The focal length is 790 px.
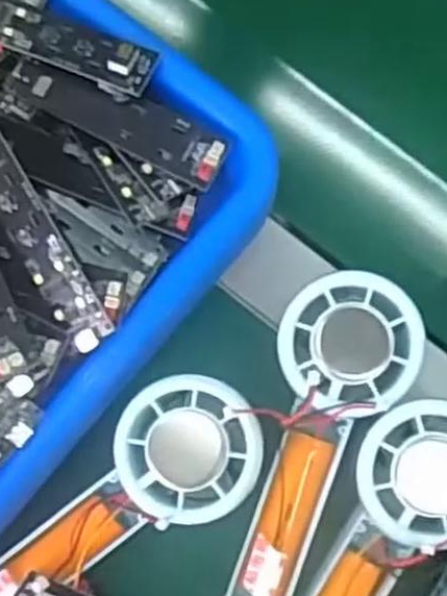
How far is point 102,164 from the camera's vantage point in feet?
1.087

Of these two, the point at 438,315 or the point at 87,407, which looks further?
the point at 438,315

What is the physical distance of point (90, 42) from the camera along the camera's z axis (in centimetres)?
33.2

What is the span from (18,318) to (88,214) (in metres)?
0.055

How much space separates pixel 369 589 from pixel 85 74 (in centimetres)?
24.0

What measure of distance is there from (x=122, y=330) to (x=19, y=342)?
0.041 meters

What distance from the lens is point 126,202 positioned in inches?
12.81

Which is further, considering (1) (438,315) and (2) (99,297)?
(1) (438,315)

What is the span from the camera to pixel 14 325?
0.299 metres

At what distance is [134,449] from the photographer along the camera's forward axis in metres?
0.309

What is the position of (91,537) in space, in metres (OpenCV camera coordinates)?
(-0.055, 0.099, 0.322)

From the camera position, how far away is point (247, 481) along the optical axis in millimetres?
304

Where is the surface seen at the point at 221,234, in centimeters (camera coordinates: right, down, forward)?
(-0.1, -2.6, 33.1)

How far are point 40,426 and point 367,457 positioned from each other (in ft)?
0.421

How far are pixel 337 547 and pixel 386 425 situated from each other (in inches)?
2.26

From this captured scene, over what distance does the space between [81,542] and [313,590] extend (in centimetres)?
9.8

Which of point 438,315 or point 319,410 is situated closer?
point 319,410

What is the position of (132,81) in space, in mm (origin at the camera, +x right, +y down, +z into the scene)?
(-37, -87, 328)

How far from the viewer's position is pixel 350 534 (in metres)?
0.321

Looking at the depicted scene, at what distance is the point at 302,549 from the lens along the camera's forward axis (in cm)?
32.8

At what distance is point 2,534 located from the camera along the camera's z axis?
1.046 ft
